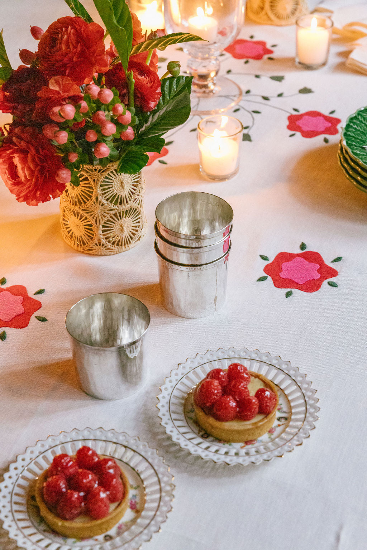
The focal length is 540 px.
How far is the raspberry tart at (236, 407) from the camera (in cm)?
58.1
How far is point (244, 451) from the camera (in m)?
0.610
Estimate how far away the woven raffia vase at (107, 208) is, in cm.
84.1
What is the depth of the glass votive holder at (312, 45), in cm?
135.4
